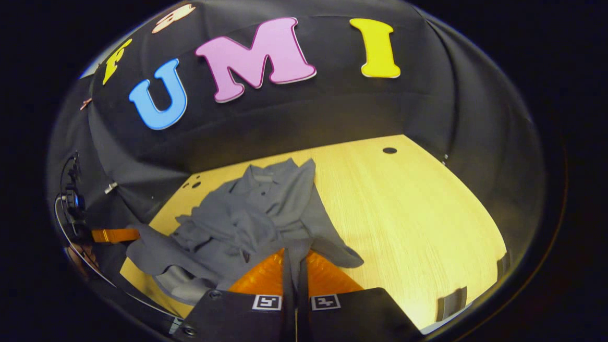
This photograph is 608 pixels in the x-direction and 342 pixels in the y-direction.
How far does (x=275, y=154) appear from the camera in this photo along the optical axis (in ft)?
2.340

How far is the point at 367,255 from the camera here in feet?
0.840

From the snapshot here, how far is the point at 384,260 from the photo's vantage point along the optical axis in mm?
234

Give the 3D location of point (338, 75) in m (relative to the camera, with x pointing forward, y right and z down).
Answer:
(0.468, 0.119, -0.363)

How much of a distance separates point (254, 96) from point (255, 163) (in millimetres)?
327

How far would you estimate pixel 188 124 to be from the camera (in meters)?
0.542

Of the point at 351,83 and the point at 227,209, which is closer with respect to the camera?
the point at 227,209

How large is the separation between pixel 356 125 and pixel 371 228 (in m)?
0.469

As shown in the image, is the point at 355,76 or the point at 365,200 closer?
the point at 365,200

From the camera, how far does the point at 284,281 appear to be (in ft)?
0.267

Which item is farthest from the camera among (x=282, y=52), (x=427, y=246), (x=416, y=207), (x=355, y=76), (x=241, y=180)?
(x=241, y=180)

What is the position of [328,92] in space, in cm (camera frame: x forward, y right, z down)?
(51.7, 8.9, -30.9)

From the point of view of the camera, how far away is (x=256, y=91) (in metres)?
0.495

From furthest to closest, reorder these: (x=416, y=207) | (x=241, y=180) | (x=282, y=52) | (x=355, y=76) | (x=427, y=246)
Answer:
(x=241, y=180), (x=355, y=76), (x=282, y=52), (x=416, y=207), (x=427, y=246)

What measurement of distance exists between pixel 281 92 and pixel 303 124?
16.5 cm

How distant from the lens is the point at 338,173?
0.519 meters

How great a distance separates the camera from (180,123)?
0.529 meters

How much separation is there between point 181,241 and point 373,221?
0.483 meters

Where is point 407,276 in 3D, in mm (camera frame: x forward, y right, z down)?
(188, 181, 197)

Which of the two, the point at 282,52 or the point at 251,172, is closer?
the point at 282,52

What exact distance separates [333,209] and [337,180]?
13.1cm

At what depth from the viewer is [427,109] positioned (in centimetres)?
53.4

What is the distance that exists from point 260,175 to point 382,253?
490 mm
